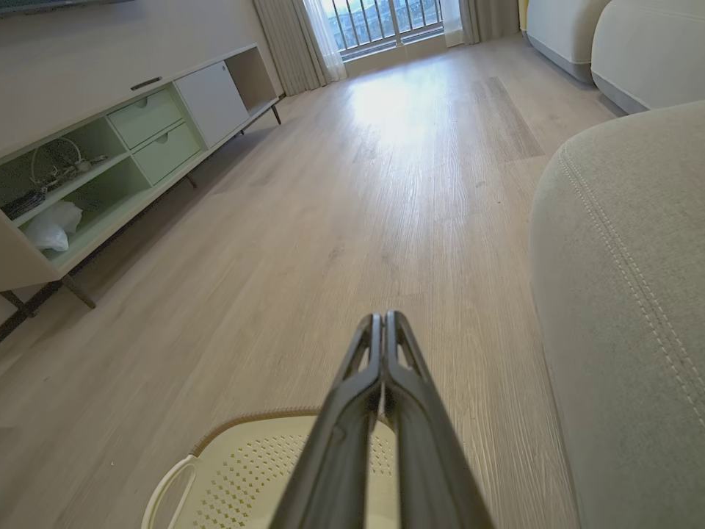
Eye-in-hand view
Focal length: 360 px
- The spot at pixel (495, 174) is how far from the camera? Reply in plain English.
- Somewhere near 1.12 m.
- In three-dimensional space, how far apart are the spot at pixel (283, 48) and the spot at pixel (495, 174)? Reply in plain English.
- My estimate is 2.81 m.
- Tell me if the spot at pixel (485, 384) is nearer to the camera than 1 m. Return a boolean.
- true
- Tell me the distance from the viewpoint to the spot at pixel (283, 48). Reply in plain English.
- 3.19 m.
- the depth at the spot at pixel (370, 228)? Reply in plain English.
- I'd estimate 1.09 m.
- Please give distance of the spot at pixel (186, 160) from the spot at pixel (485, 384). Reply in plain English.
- Estimated: 1.57 m.
